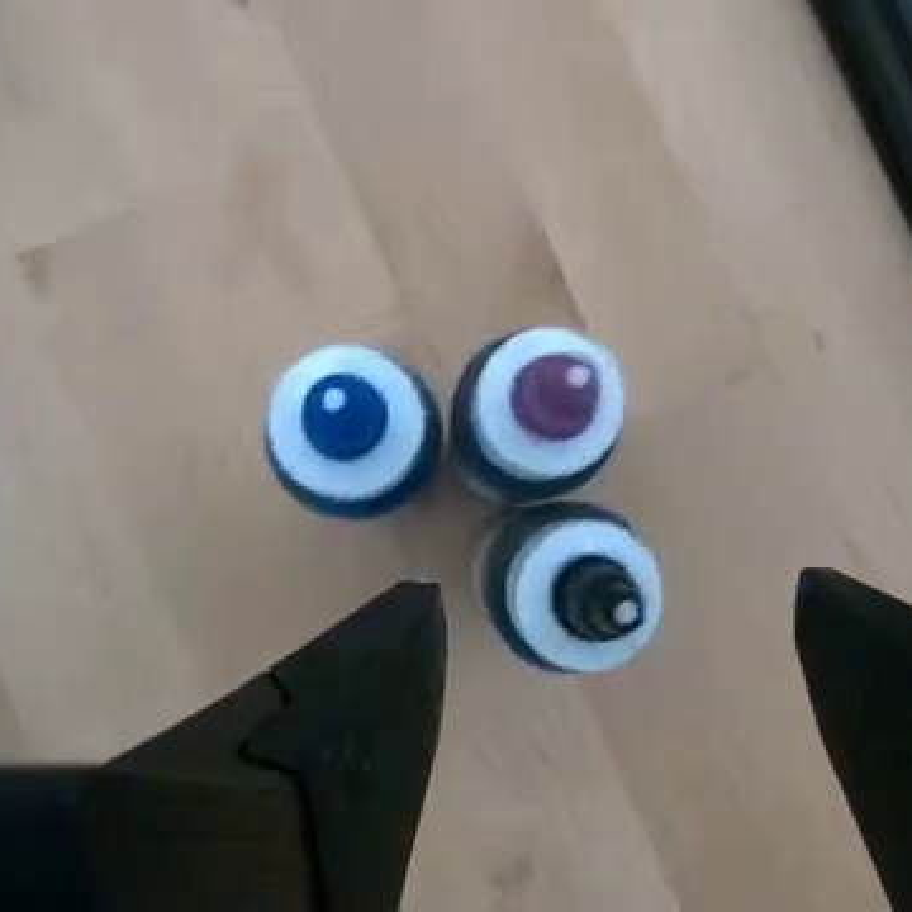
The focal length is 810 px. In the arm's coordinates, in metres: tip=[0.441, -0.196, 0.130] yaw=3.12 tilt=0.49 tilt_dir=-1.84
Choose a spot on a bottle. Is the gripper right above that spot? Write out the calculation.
Bottle: at (353, 416)
Where the gripper would land: (581, 586)
Error right in the picture ≈ -0.041 m
Error up in the picture ≈ 0.028 m
Picture right, in the arm's axes = (cos(yaw), sin(yaw)) = (cos(3.12), sin(3.12)) = (-1.000, 0.022)
Picture up, in the arm's axes = (-sin(yaw), cos(yaw)) = (-0.022, -1.000)
Move = error right × picture right + error up × picture up = -0.041 × (-1.000, 0.022) + 0.028 × (-0.022, -1.000) = (0.040, -0.029) m
Goal = tip + move = (0.441, -0.196) + (0.040, -0.029) = (0.481, -0.225) m
Distance to move = √(0.040² + (-0.029)²) = 0.049 m
Lined up (within 0.02 m)? 0.049 ≥ 0.02, so no
